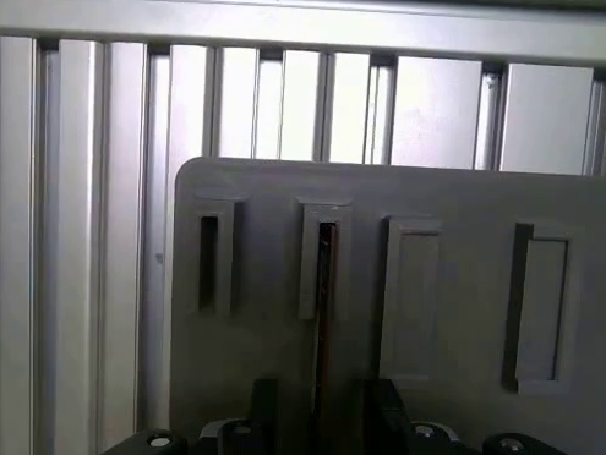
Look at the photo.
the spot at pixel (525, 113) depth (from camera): 7 in.
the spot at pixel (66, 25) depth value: 7 in.
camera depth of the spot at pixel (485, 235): 7 in.
